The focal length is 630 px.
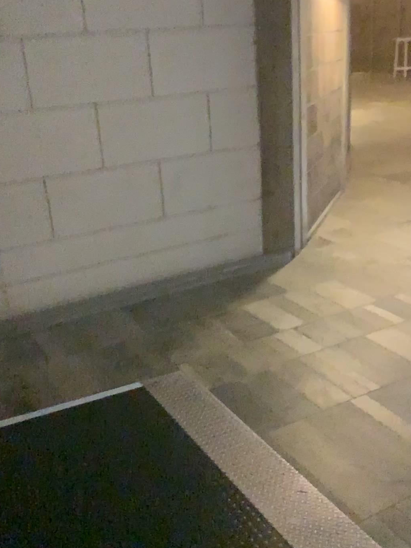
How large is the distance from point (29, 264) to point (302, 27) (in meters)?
2.47

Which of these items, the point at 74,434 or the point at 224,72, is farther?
the point at 224,72

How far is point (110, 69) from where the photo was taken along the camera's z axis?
3.87m

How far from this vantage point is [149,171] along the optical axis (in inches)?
165

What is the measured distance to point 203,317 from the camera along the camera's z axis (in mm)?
3827

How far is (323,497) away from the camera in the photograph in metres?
2.29

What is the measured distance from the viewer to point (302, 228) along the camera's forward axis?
4.91 metres

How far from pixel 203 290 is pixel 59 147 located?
1.30 metres

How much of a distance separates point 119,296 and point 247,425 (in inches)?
68.2

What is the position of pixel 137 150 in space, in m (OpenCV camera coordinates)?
(-0.44, -0.80, 4.10)

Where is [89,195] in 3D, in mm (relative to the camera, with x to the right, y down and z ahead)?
(-736, -501, 4034)

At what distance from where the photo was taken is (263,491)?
2.33 m

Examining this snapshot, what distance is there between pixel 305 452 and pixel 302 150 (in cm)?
277

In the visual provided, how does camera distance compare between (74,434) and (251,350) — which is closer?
(74,434)

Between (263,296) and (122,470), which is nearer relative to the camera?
(122,470)

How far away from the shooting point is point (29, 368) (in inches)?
132

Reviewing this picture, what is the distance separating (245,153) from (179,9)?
41.8 inches

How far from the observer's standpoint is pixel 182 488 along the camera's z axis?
236 centimetres

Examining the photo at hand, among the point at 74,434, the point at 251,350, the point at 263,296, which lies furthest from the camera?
the point at 263,296

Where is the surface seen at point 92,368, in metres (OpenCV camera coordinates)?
(-0.59, 0.49, 3.31)

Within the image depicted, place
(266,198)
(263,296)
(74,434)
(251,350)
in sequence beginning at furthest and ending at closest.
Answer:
(266,198) → (263,296) → (251,350) → (74,434)

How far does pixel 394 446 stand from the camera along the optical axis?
2.55 m

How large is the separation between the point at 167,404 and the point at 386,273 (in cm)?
205
